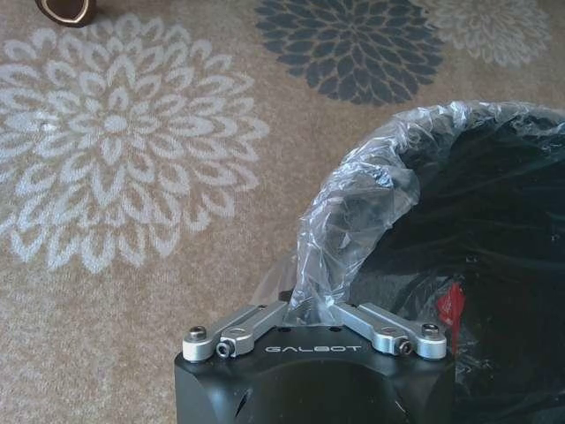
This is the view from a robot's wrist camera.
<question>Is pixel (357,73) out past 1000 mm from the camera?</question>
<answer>No</answer>
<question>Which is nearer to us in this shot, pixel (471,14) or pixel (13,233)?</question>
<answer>Pixel (13,233)</answer>
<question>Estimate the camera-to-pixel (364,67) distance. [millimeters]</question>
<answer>638 mm</answer>
